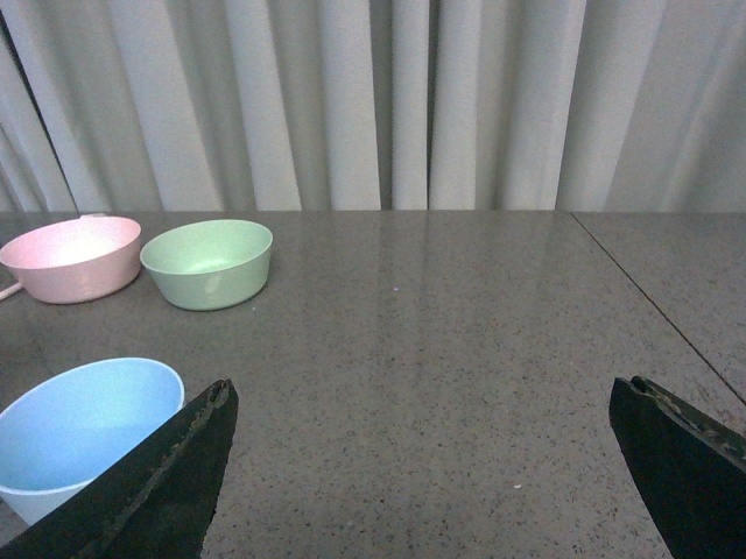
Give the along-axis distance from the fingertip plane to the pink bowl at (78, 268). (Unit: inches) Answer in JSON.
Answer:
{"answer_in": 11.1}
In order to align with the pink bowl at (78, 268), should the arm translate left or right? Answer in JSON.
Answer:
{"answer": "left"}
